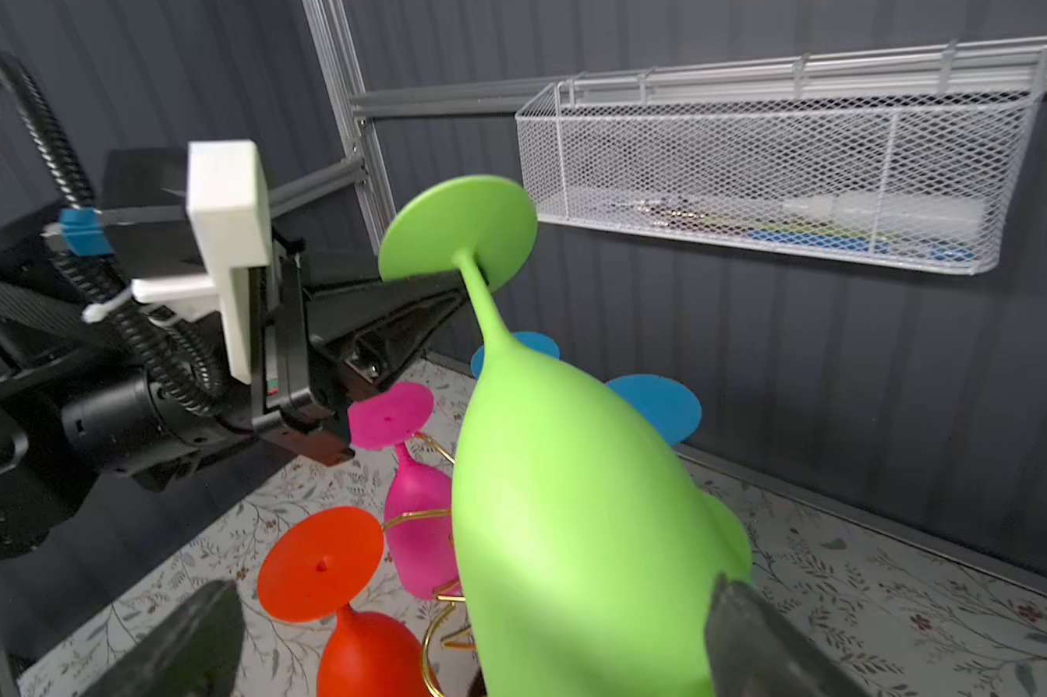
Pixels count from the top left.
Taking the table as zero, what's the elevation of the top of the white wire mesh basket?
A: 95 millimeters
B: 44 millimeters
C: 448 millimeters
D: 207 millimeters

C

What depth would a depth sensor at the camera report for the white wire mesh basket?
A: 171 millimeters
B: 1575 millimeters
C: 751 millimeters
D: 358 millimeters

D

